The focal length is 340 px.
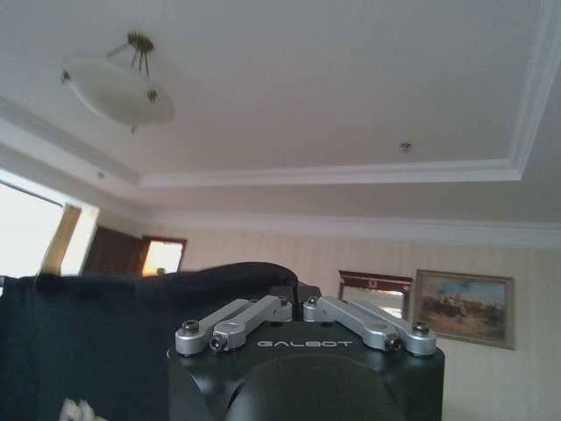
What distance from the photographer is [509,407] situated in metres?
2.565

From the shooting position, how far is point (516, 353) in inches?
104.37

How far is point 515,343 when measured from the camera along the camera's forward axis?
2.679 m

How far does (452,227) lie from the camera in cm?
318.5
